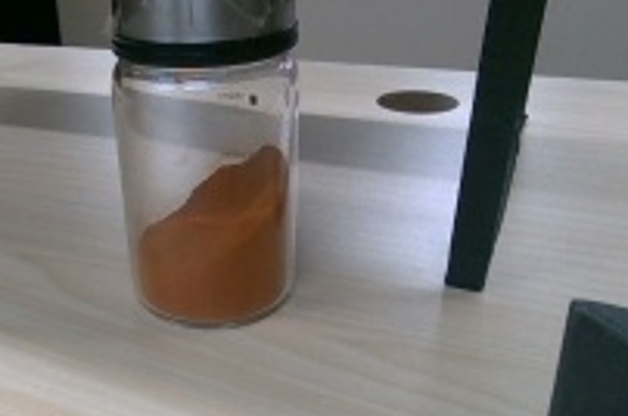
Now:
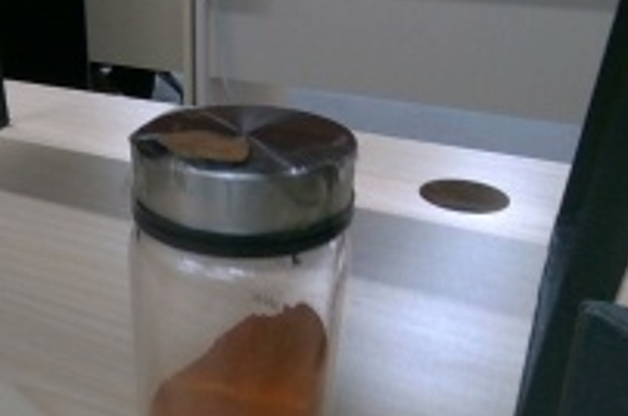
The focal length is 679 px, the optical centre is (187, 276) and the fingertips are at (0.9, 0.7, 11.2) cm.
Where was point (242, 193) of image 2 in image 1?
[202, 5]
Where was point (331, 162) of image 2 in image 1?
out of view
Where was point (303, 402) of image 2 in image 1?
[270, 213]
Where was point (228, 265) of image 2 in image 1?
[196, 79]
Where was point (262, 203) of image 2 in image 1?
[219, 13]
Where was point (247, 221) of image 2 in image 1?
[208, 31]
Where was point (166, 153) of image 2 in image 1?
out of view
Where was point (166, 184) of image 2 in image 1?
[139, 6]
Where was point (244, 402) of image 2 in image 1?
[219, 227]
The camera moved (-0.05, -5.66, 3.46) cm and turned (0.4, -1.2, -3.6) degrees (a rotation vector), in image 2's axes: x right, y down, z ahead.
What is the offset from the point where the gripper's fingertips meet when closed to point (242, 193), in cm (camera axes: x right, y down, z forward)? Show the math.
Match in image 1: (202, 5)
Lens distortion: small
Without the rotation = (202, 5) rotated by (-0.4, 1.2, 3.6) degrees = (233, 12)
Parallax in y = 12 - 193 = -181 px
Pixels from centre = 12 - 276 = -264 px
Depth = (focal length * move down - pixels from centre * move ahead) / parallax = (679 * (-5.66) - (-264) * 3.46) / (-181) = (-3843.14 - (-913.44)) / (-181) = -2929.7 / (-181) = 16.2 cm
Right of the camera = (x - centre x) * depth / focal length = (242 - 187) * 16.2 / 679 = 1.3 cm
Down from the camera = (y - centre y) * depth / focal length = (193 - 276) * 16.2 / 679 = -2.0 cm
Offset = (right, down, depth) - fingertips = (1.3, -2.0, 16.2) - (0.9, 0.7, 11.2) = (0.4, -2.7, 5.0) cm
Between the fingers? no
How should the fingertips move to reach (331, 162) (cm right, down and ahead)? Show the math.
Match in image 1: out of view, so can't triangulate
Depth by eye: about 16.6 cm
Right of the camera = (x - centre x) * depth / focal length = (331 - 187) * 16.6 / 679 = 3.5 cm
Down from the camera = (y - centre y) * depth / focal length = (162 - 276) * 16.6 / 679 = -2.8 cm
Offset = (right, down, depth) - fingertips = (3.5, -2.8, 16.6) - (0.9, 0.7, 11.2) = (2.6, -3.5, 5.4) cm
Between the fingers? no
